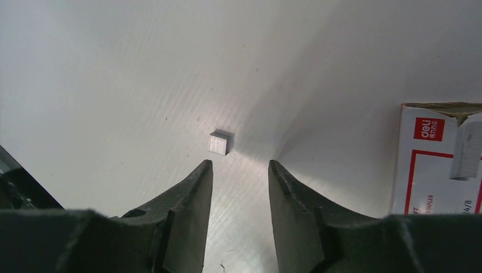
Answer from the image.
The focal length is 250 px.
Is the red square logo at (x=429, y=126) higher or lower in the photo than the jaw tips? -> The red square logo at (x=429, y=126) is higher in the photo.
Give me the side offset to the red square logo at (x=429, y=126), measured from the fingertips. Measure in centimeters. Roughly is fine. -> 8 cm to the right, roughly.
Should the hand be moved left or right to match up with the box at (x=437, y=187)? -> I'm going with right.
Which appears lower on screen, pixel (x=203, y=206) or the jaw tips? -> In the photo, pixel (x=203, y=206) appears lower than the jaw tips.
